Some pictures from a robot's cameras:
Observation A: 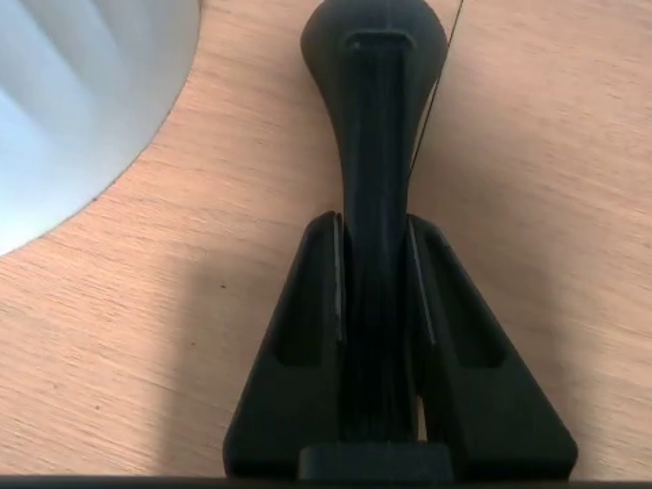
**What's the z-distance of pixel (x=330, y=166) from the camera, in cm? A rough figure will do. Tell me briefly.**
Pixel (x=330, y=166) appears at a camera distance of 14 cm.

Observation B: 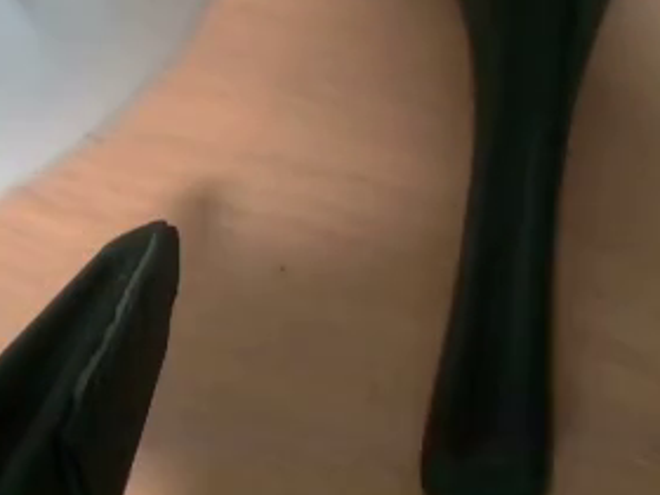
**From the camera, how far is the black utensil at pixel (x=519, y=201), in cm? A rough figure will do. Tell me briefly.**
The black utensil at pixel (x=519, y=201) sits 15 cm from the camera.

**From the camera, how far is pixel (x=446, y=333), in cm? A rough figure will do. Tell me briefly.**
Pixel (x=446, y=333) appears at a camera distance of 15 cm.

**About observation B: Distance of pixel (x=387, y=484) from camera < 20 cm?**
yes

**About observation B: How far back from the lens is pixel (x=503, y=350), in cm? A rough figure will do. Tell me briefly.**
In camera coordinates, pixel (x=503, y=350) has a depth of 14 cm.

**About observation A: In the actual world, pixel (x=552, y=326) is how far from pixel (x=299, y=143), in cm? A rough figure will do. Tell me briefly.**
The direct distance between pixel (x=552, y=326) and pixel (x=299, y=143) works out to 10 cm.

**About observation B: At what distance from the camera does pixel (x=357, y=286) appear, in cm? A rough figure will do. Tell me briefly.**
Along the camera's viewing axis, pixel (x=357, y=286) is 15 cm out.

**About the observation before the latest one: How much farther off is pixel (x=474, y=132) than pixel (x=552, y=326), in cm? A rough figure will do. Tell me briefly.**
Relative to the camera, pixel (x=474, y=132) is deeper than pixel (x=552, y=326) by 2 cm.

